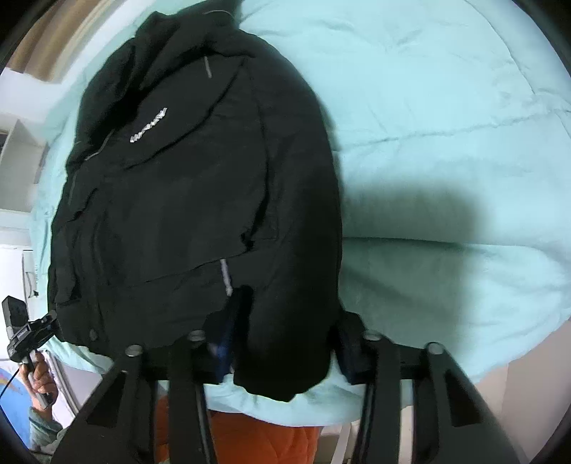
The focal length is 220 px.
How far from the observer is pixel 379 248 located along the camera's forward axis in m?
0.143

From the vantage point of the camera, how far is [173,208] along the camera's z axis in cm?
17.3

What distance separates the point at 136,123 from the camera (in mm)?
254

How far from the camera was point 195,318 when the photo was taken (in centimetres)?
16.5

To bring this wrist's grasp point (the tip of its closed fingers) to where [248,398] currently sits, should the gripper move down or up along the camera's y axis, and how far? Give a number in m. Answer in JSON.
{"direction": "down", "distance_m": 0.111}

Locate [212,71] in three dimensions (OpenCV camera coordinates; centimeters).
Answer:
(-8.5, -19.5, 19.3)

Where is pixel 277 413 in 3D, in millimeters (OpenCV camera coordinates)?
(-7, 161, 153)

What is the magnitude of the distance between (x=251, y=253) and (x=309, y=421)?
0.160 m

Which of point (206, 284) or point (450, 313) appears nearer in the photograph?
point (450, 313)

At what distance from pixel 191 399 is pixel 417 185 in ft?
0.550

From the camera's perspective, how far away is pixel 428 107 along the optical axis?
130 mm

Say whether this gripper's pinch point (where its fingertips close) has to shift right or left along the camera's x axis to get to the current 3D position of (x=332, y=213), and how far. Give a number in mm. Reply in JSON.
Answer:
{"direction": "right", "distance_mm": 27}

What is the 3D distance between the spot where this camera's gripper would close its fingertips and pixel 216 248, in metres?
0.067

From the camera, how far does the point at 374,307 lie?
140 millimetres

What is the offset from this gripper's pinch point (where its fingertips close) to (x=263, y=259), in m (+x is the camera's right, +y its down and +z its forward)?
(-0.015, -0.022, 0.022)

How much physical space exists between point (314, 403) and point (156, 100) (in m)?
0.415

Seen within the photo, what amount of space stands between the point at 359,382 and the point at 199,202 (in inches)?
6.37

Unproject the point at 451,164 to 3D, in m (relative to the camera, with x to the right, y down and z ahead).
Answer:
(0.120, -0.053, 0.117)

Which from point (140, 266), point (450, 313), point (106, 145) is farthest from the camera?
point (106, 145)

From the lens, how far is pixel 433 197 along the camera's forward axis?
12.4 cm

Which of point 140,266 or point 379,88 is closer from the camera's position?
point 379,88

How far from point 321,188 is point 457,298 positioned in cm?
12.7

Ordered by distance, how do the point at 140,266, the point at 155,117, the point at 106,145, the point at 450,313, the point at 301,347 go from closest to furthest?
the point at 301,347, the point at 450,313, the point at 140,266, the point at 155,117, the point at 106,145

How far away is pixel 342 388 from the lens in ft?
0.469

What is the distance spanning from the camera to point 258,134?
0.532 feet

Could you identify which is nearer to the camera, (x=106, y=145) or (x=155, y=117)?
(x=155, y=117)
